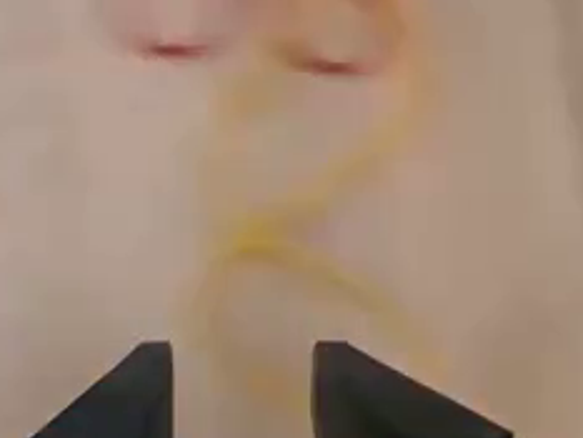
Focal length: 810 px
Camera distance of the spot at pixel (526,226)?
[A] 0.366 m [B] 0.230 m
[B]
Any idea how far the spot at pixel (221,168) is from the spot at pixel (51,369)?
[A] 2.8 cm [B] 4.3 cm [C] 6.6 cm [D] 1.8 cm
[C]
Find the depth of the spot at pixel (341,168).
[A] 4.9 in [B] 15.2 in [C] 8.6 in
[C]
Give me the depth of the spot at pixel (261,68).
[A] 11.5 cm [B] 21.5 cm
[B]
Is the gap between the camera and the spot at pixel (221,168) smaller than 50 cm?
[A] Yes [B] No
[A]
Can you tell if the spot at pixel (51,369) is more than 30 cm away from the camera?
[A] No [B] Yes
[A]
